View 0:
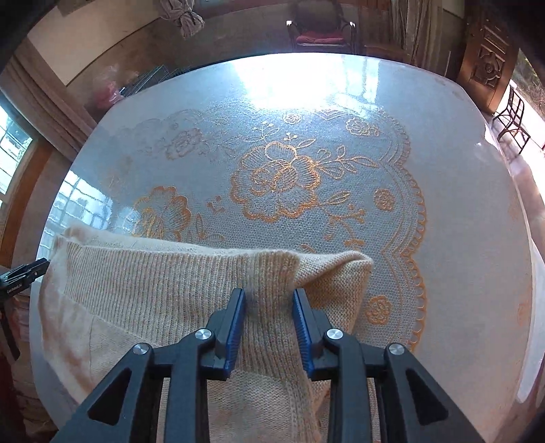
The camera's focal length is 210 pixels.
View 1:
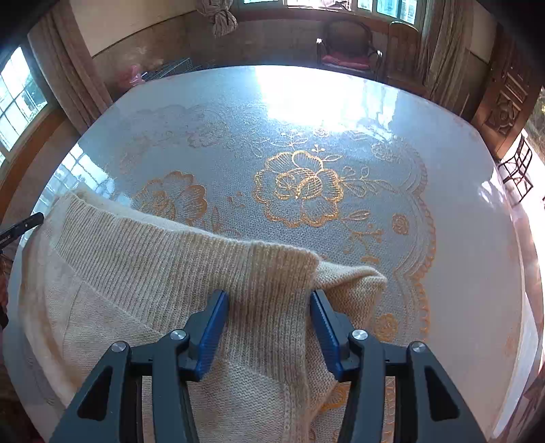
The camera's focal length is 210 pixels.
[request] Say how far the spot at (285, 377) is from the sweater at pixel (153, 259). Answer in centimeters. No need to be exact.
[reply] 12 cm
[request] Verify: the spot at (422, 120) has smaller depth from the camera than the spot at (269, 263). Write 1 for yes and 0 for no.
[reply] 0
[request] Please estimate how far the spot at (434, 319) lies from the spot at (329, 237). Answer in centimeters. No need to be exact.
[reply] 14 cm
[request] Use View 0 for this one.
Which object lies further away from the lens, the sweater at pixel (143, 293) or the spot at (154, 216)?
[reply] the spot at (154, 216)
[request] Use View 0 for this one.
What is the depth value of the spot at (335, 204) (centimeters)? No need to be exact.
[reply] 21 cm
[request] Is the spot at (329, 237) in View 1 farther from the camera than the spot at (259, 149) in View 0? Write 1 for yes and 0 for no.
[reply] 0
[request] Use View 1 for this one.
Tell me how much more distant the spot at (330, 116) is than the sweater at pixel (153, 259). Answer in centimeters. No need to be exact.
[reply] 14 cm
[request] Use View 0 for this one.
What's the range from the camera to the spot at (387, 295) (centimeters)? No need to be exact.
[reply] 16 cm
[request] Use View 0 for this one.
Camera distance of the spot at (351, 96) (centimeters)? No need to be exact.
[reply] 26 cm
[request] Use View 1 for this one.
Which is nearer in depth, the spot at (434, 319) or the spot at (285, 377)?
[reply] the spot at (285, 377)
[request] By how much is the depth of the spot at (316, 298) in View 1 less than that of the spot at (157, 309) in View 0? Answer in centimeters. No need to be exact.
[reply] 3 cm
